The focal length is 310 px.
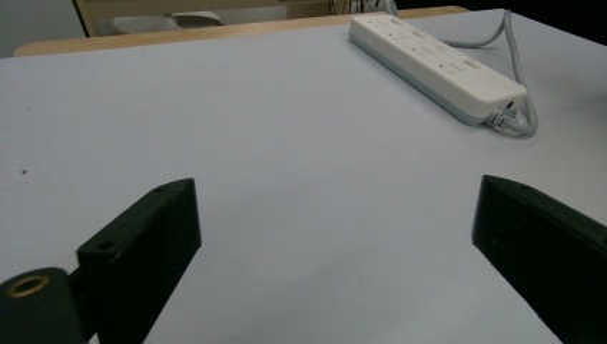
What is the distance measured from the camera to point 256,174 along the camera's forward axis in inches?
8.66

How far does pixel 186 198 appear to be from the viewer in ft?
0.285

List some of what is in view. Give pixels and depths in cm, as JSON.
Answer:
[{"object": "power strip", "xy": [437, 65], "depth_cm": 31.5}]

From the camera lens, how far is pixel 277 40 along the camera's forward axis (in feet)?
1.295

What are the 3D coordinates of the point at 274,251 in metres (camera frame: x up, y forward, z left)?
(-0.045, 0.176, 0.017)

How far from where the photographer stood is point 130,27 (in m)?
1.595

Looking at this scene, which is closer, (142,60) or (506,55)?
(142,60)

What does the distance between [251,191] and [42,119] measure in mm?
181

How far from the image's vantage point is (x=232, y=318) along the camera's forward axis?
5.81 inches

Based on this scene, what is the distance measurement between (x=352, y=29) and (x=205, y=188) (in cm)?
30.0

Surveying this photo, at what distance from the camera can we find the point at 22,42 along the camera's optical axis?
105.0 centimetres

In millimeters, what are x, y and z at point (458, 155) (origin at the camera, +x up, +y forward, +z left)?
(14, 256, -128)

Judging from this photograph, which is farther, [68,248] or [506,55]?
[506,55]

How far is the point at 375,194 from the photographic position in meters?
0.215

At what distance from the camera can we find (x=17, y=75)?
11.07 inches

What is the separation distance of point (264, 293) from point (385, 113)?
203 millimetres

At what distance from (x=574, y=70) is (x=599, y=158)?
22.0 cm
